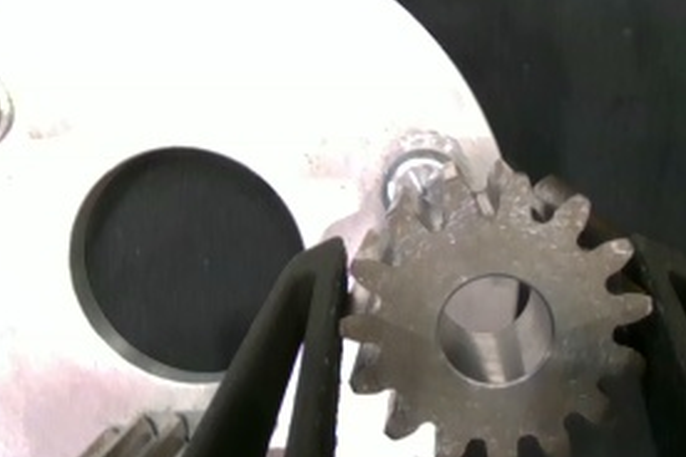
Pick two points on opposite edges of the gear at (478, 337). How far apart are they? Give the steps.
Real span ≈ 3.9 cm
Edge pixels: (405, 436), (582, 196)
Apparent span = √((582 − 405)² + (436 − 196)²) = 298 px
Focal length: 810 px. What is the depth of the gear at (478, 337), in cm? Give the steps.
Distance = focal length × real span / apparent span = 810 × 3.9 / 298 = 10.6 cm
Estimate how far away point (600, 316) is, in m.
0.10
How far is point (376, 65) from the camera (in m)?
0.16
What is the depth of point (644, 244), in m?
0.11
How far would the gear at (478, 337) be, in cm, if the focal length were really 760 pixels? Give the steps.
Distance = focal length × real span / apparent span = 760 × 3.9 / 298 = 9.9 cm
